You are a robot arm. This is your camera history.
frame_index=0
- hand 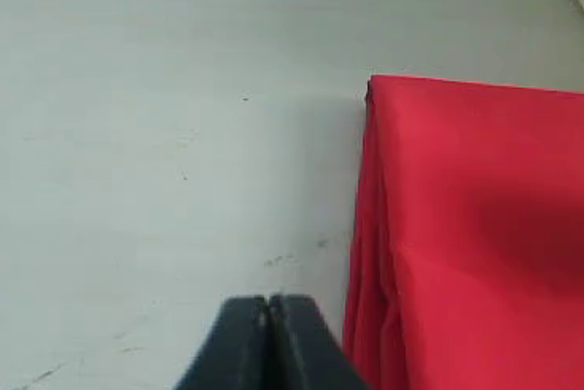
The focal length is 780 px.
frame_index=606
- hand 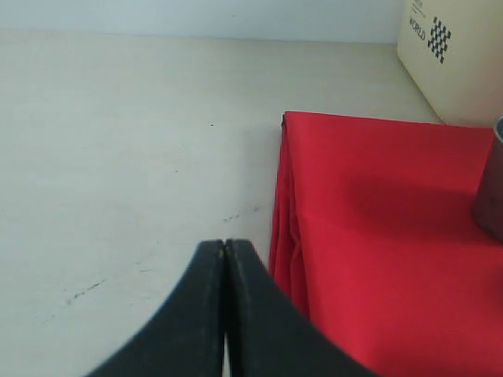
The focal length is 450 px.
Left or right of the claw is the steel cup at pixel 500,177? right
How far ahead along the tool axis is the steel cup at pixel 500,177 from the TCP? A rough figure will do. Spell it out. seven inches
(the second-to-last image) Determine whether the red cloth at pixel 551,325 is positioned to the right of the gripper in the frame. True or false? true
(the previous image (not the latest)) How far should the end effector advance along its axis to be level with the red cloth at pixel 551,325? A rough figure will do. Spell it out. seven inches
